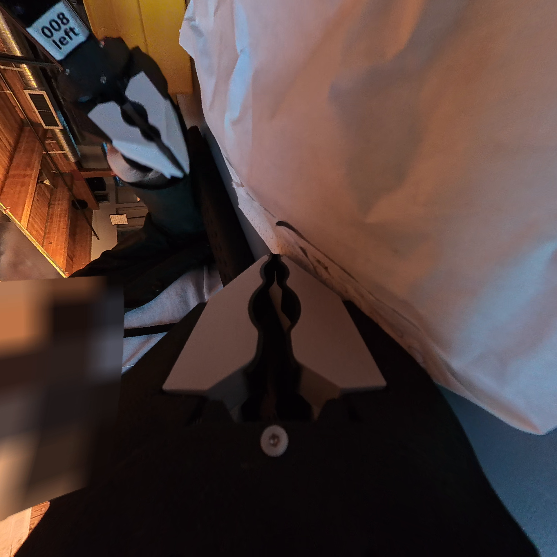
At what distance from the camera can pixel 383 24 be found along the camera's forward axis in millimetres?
60

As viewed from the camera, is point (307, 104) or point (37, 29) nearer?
point (307, 104)

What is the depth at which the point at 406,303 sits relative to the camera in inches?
2.89

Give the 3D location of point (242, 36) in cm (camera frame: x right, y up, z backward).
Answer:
(-1.6, 10.7, -10.3)

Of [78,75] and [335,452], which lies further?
[78,75]

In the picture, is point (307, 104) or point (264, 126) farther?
point (264, 126)

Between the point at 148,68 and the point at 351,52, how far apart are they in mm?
226

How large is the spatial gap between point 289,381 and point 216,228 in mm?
174

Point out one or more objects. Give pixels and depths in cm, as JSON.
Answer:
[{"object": "paper bag", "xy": [376, 150], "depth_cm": 7.0}, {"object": "wall", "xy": [156, 42], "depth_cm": 28.0}]

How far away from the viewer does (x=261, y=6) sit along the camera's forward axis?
0.09 metres

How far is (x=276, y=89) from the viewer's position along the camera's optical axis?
9.9 centimetres

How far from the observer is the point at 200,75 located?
15.8cm

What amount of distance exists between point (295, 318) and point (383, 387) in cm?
4.3

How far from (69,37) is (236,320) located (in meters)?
0.30

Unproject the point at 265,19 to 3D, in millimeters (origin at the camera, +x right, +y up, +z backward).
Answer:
(-5, 97, -87)

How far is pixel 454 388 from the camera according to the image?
6.5 centimetres

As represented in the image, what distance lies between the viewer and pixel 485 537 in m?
0.04

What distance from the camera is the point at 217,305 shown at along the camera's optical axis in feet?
0.31
